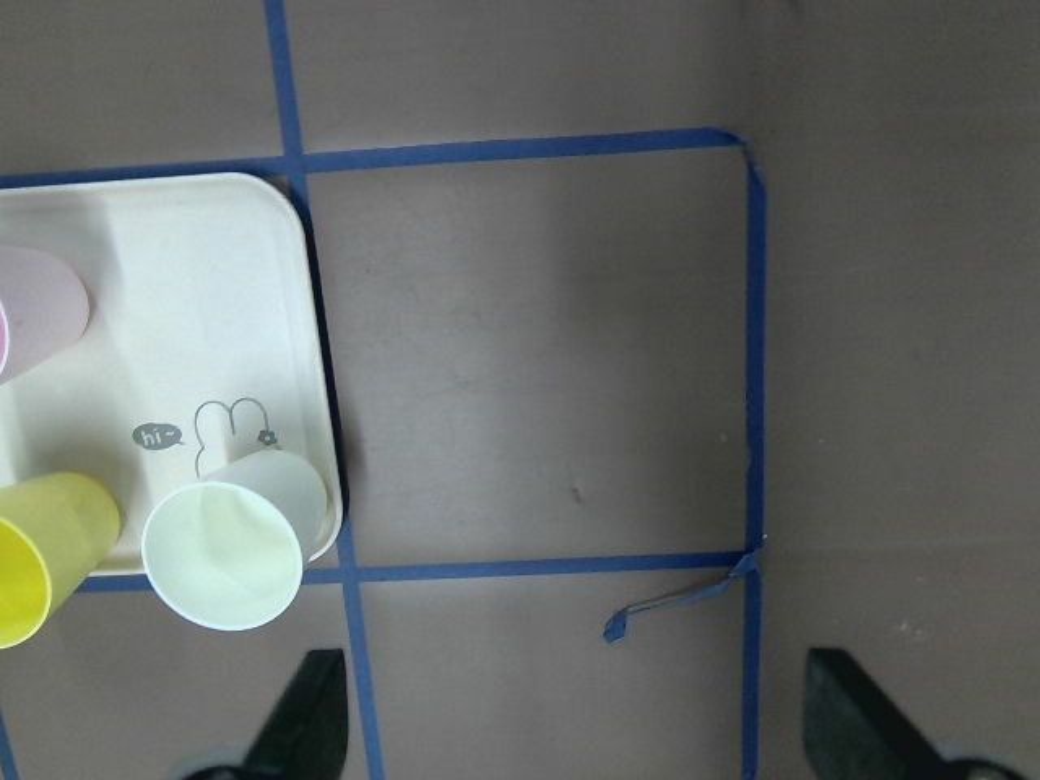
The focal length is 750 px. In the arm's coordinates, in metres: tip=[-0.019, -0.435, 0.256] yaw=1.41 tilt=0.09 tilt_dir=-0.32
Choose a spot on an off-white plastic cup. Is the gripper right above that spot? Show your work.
Off-white plastic cup: at (229, 543)
Going straight down, the gripper lands at: (556, 398)
Offset right in the picture ~ -0.186 m
Offset up in the picture ~ -0.078 m
Picture right, in the arm's axes = (cos(yaw), sin(yaw)) = (cos(1.41), sin(1.41)) = (0.160, 0.987)
Picture up, in the arm's axes = (-sin(yaw), cos(yaw)) = (-0.987, 0.160)
Move = offset right * picture right + offset up * picture up = -0.186 * (0.160, 0.987) + (-0.078) * (-0.987, 0.160) = (0.047, -0.196) m
Goal = tip + move = (-0.019, -0.435) + (0.047, -0.196) = (0.028, -0.631) m
Length of the move = sqrt(0.047**2 + (-0.196)**2) = 0.202 m
Lined up (within 0.02 m)? 0.202 >= 0.02, so no
